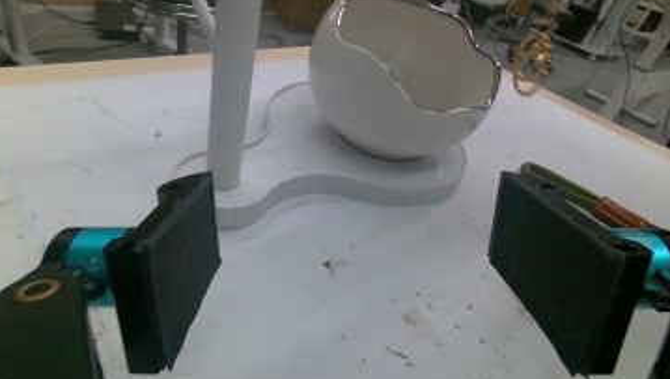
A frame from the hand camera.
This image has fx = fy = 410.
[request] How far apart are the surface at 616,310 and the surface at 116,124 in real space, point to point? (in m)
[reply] In the real scene, the surface at 616,310 and the surface at 116,124 are separated by 0.300 m, point to point.
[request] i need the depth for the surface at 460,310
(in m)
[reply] From the viewpoint of this photo, the surface at 460,310 is 0.223 m away.
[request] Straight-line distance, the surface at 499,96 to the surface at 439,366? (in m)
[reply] As the crow flies, the surface at 499,96 to the surface at 439,366 is 0.432 m.
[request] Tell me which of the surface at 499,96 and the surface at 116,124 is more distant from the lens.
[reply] Comparing how far the surface at 499,96 and the surface at 116,124 are from the camera, the farther is the surface at 499,96.
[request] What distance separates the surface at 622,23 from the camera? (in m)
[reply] The depth of the surface at 622,23 is 3.580 m.
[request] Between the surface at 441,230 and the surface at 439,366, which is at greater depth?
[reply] Between the surface at 441,230 and the surface at 439,366, the one lying at greater depth is the surface at 441,230.
